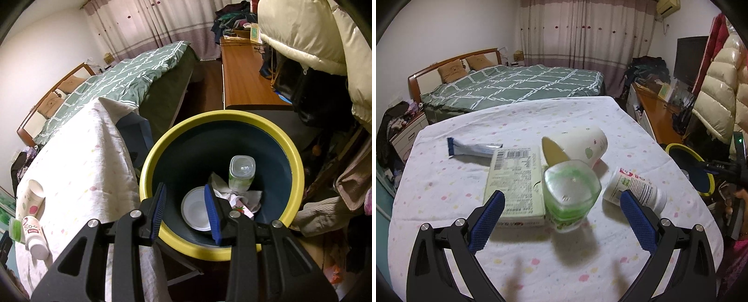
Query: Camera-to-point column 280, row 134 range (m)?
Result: approximately 0.181 m
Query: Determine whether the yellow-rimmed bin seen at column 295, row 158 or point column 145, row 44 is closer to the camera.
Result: the yellow-rimmed bin seen at column 295, row 158
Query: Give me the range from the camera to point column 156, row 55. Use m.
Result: approximately 1.274 m
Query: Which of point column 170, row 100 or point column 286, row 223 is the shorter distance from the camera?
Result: point column 286, row 223
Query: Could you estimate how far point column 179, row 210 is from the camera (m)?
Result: approximately 0.267 m
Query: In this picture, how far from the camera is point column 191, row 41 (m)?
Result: approximately 2.007 m
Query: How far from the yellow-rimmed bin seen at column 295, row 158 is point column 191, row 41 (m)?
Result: approximately 2.736 m
